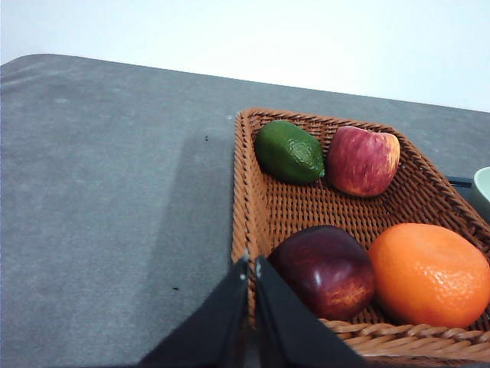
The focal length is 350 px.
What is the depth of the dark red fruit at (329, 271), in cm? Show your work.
Real size ≈ 6.0 cm
Opposite edges: (296, 232), (362, 309)
Size in the image = √((362 - 296)² + (309 - 232)²) = 101 px
Depth = focal length × real size / size in the image = 350 × 6.0 / 101 = 20.8 cm
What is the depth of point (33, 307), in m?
0.23
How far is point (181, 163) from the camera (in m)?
0.40
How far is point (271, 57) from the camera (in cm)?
69.3
